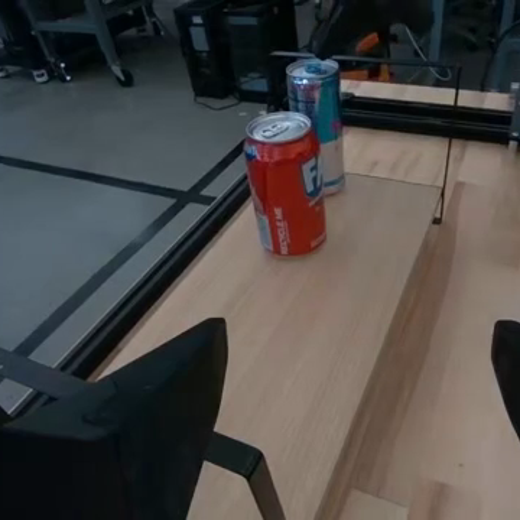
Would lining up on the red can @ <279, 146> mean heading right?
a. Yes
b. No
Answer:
b. No
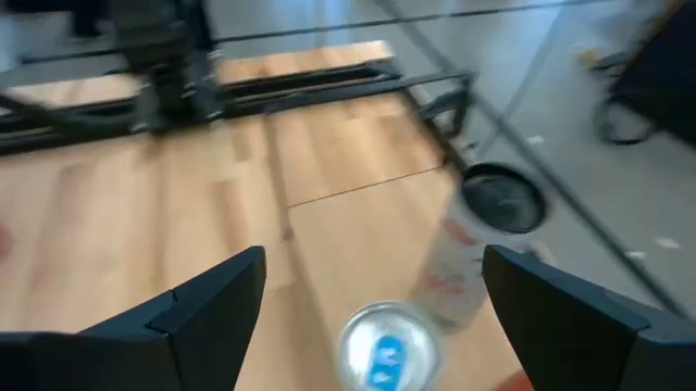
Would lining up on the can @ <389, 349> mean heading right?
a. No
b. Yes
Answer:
b. Yes
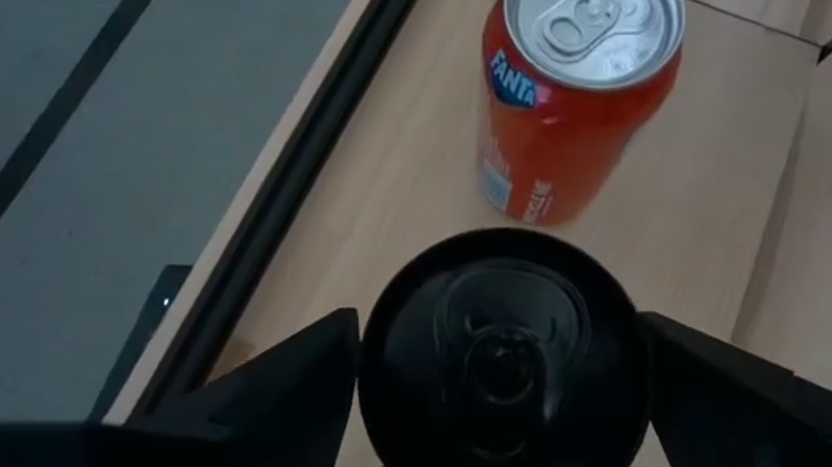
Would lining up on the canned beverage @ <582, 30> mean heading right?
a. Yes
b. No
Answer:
a. Yes
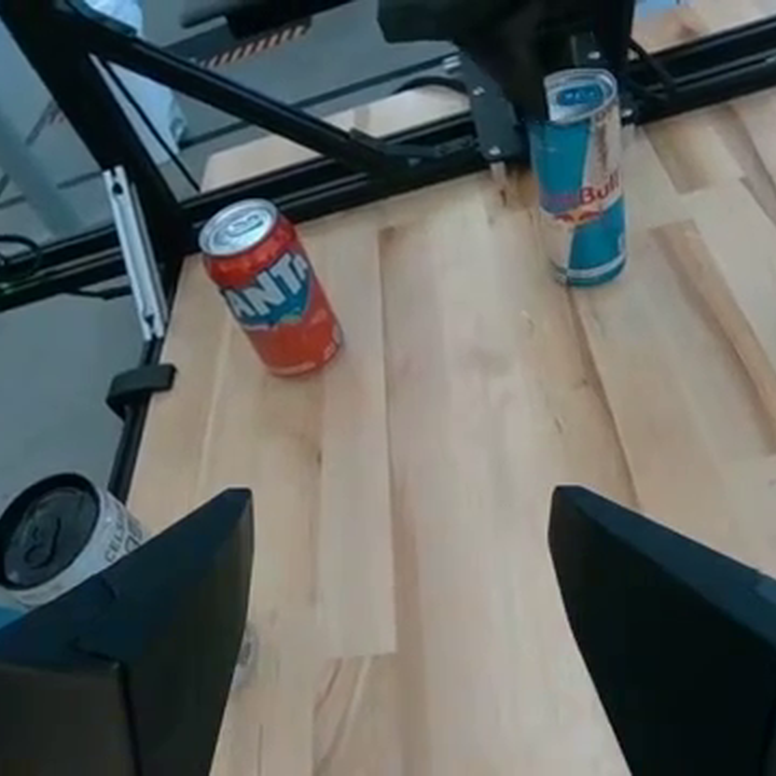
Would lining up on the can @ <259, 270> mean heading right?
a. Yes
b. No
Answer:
b. No
